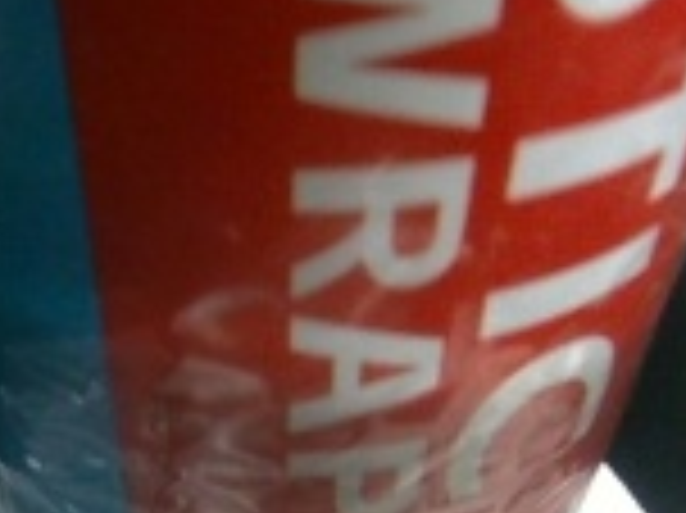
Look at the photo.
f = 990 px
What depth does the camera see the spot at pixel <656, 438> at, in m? 0.099 meters
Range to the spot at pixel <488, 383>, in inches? 2.8 inches
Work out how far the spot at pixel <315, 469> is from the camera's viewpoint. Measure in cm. 7.1 centimeters
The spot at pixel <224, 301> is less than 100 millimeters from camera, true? Yes
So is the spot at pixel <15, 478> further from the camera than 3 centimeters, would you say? Yes
